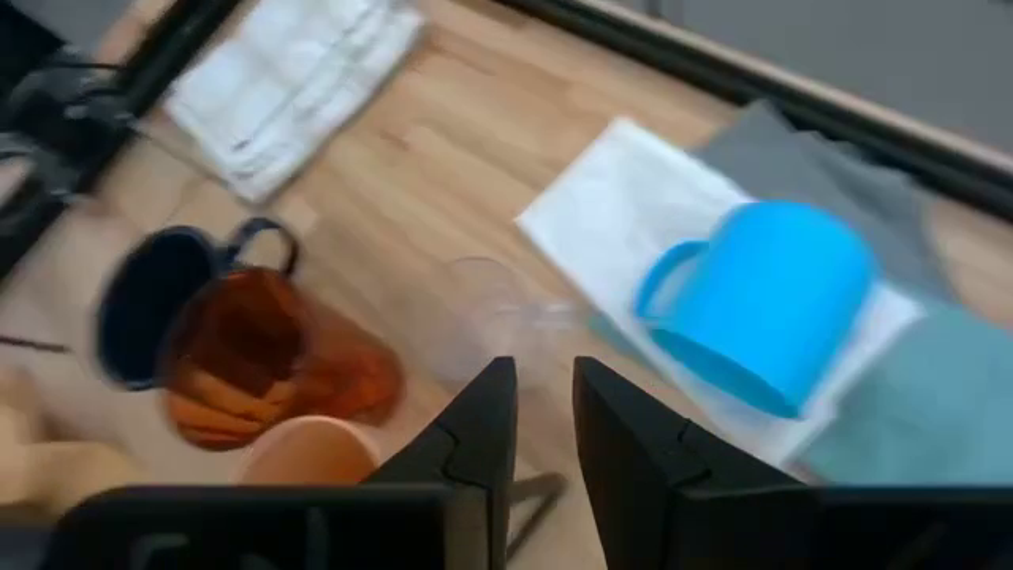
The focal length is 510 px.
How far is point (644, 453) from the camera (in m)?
0.066
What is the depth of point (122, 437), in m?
0.396
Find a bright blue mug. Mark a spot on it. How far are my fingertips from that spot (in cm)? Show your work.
Where the fingertips would meet: pixel (553, 375), depth ≈ 10.9 cm
Bright blue mug: pixel (766, 301), depth ≈ 23.3 cm
Ahead = object depth - fingertip depth = 23.3 - 10.9 = 12.4 cm
Right of the fingertips ≈ 11.0 cm
Down from the fingertips ≈ -1.3 cm
Distance = √(ahead² + right² + down²) = √(12.4² + 11.0² + (-1.3)²) = 16.6 cm
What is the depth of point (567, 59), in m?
0.427
